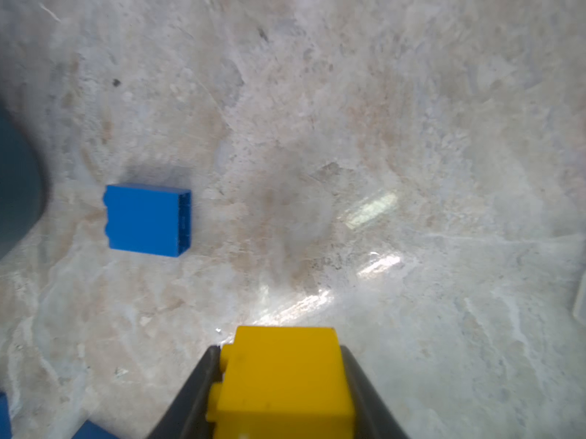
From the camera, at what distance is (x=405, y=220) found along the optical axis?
13.0 cm

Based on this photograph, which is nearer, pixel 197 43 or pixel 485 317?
pixel 197 43

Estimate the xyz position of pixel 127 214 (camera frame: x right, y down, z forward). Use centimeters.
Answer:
(-8.4, -0.2, 12.0)

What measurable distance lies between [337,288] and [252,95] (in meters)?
0.105

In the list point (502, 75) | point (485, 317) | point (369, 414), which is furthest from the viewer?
point (485, 317)

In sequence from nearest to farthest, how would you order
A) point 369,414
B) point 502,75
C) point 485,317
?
point 369,414
point 502,75
point 485,317

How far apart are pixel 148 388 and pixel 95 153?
14.3 centimetres

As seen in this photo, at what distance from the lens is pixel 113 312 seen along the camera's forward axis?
149 mm

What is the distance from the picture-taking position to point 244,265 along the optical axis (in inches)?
5.46

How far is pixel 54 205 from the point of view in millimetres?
136

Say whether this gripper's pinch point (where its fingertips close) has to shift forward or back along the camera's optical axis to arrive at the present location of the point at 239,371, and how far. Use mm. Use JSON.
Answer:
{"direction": "back", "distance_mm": 18}

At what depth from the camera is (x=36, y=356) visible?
0.159 meters

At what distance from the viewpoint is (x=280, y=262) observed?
0.450 feet

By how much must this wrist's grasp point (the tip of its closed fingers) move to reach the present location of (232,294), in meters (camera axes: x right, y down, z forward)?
(-0.029, -0.009, 0.048)

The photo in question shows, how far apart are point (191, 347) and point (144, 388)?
0.157 ft

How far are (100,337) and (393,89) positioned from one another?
0.217 metres

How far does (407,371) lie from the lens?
14.7 centimetres

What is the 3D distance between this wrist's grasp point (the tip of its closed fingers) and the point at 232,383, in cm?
2.4

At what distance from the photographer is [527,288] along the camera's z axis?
5.27 inches

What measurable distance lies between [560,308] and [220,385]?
17.0cm

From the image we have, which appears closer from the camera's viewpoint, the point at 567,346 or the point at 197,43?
the point at 197,43

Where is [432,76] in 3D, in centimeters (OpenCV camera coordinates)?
(6.3, -6.1, 11.6)

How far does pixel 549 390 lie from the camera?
0.145m

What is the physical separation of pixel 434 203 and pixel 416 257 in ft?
0.090

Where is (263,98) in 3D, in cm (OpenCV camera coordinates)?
(-1.5, -5.6, 12.1)

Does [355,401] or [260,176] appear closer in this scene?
[355,401]

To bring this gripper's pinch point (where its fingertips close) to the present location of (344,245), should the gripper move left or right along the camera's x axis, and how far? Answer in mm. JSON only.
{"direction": "right", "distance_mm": 34}
